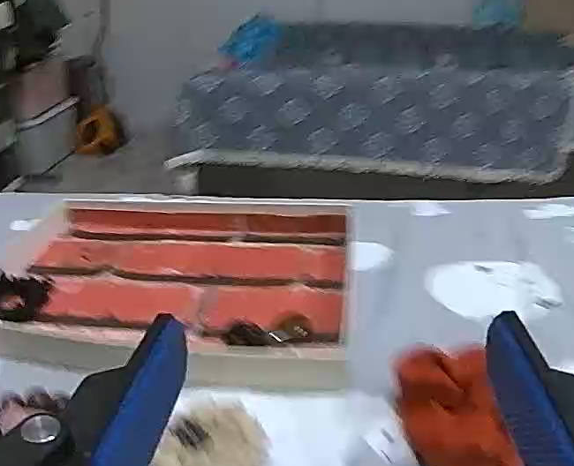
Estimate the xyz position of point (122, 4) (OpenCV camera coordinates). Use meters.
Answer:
(-1.152, -1.530, 3.382)

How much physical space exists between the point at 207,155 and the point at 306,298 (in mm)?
1281

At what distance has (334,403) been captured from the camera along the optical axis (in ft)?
1.12

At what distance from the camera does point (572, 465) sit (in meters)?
0.07

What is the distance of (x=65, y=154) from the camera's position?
318.7cm

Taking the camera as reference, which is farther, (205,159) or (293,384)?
(205,159)

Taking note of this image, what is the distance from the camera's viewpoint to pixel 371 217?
591 millimetres

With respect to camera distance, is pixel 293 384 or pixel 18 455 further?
pixel 293 384

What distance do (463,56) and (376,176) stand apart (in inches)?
53.35

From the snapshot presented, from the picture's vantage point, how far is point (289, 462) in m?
0.30

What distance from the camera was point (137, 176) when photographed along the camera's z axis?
285.9 centimetres

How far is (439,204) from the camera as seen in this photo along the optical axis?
609 millimetres

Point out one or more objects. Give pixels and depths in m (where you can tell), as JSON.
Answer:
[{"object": "pale fluffy hair tie", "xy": [213, 450]}, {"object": "shallow tray", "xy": [124, 301], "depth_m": 0.464}, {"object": "black bracelet", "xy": [14, 295]}, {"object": "orange scrunchie", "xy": [451, 423], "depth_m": 0.280}]

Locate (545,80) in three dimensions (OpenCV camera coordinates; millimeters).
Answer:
(809, -471, 1531)

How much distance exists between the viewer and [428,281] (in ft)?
1.52

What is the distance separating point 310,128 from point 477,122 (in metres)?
0.52

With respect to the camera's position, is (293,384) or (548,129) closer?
(293,384)

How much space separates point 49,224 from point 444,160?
1.34 metres
